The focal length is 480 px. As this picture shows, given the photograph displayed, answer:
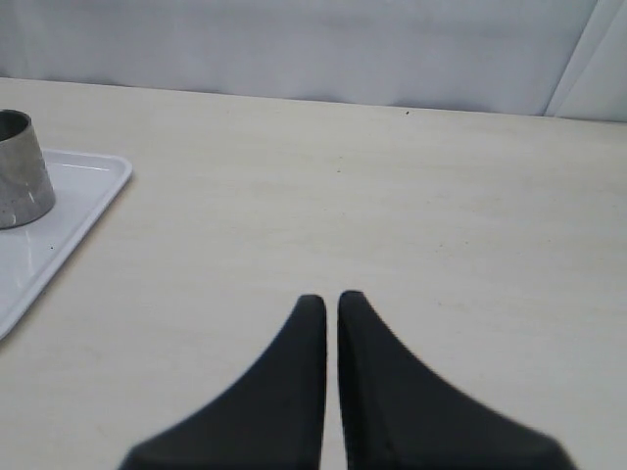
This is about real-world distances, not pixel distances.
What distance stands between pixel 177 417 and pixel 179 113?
43.9 cm

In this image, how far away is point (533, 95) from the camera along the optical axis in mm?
694

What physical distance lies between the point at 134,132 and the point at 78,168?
0.308 ft

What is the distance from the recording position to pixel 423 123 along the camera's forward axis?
0.673 metres

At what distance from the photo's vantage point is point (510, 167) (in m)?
0.589

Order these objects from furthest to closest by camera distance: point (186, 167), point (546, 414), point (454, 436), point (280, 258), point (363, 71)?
point (363, 71)
point (186, 167)
point (280, 258)
point (546, 414)
point (454, 436)

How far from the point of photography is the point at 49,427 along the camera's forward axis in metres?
0.289

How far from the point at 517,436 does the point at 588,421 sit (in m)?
0.318

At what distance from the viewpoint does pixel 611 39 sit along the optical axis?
634 millimetres

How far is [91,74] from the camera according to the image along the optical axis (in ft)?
2.392

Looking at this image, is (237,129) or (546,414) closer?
(546,414)

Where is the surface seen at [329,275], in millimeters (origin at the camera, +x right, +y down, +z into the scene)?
(15, 52, 411)

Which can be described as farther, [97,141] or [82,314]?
[97,141]

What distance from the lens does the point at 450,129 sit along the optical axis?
66.5cm

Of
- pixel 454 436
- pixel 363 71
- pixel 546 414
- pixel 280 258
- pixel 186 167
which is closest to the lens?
pixel 454 436

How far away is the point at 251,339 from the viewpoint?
351 mm

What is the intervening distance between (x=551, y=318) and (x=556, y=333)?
1.5 cm

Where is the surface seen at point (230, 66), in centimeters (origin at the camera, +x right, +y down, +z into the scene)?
(-11.8, -21.6, 70.1)

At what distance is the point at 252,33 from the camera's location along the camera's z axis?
0.669 metres

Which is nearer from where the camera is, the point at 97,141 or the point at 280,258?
the point at 280,258

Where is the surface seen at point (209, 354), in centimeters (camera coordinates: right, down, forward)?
(-7.2, 9.8, 33.8)

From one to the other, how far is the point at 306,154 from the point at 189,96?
220 mm

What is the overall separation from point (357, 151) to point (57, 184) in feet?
1.090
